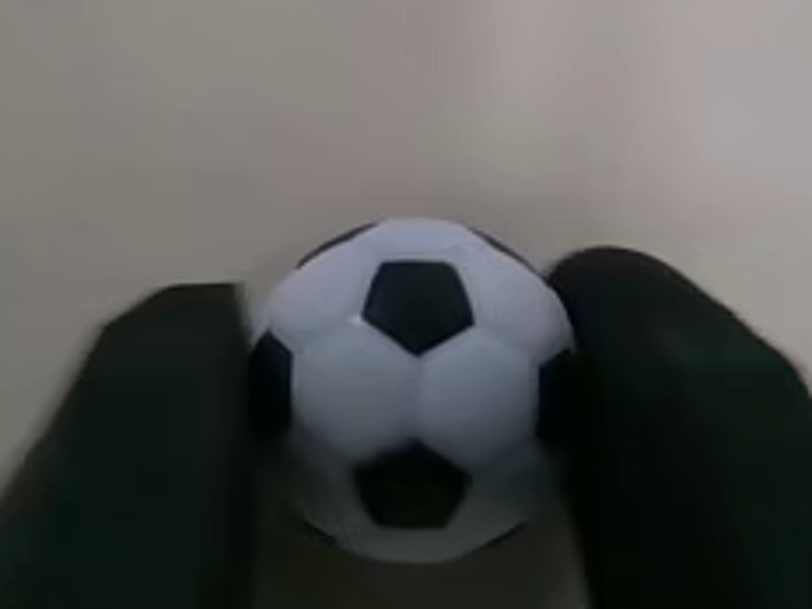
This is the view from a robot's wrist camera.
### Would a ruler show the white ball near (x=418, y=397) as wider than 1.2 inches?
no

